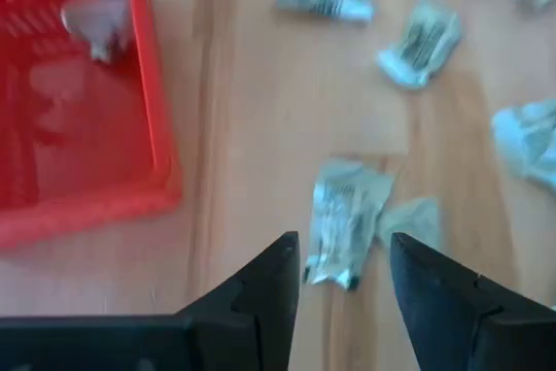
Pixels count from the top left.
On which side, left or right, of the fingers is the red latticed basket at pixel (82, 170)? left
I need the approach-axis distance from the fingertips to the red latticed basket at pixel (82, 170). 4.4 cm
